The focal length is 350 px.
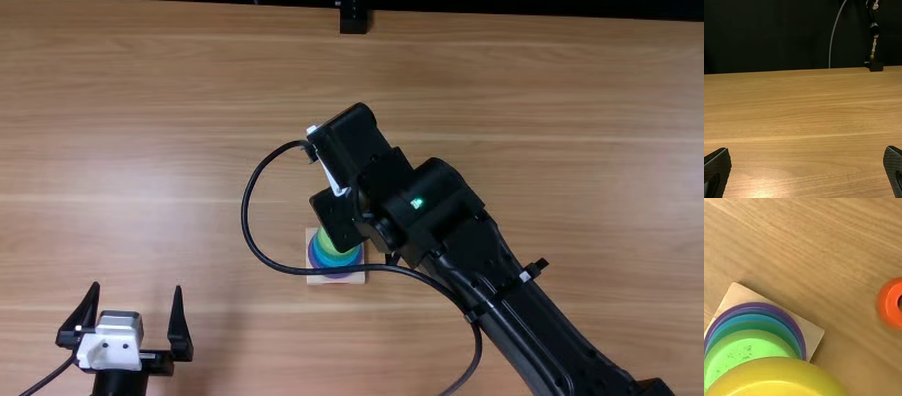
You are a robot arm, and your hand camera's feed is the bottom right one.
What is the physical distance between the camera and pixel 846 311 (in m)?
0.30

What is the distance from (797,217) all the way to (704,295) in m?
0.10

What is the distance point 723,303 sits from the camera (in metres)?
0.27

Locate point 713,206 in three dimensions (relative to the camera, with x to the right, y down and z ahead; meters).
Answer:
(-0.076, -0.076, 0.287)

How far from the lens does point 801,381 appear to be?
8.5 cm

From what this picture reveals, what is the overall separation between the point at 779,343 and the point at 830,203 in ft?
0.54

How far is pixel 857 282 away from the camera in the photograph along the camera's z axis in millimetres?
301

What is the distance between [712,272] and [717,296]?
0.02 meters

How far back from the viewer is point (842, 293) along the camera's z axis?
0.30 meters

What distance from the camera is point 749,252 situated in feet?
0.95

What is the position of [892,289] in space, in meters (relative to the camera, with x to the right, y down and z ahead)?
(0.071, -0.006, 0.283)

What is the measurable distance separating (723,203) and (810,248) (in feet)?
0.27

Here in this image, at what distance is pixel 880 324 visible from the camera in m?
0.30

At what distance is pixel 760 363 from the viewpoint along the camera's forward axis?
3.60 inches

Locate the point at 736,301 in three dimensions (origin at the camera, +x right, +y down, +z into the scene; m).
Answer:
(-0.053, 0.004, 0.268)

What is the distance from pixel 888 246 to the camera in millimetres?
304
